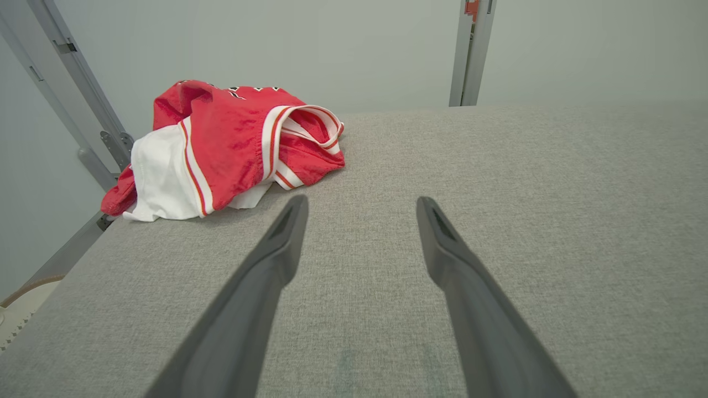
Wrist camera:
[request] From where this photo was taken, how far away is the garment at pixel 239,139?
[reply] 24.1 centimeters
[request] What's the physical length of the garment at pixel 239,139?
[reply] 23.0 centimeters
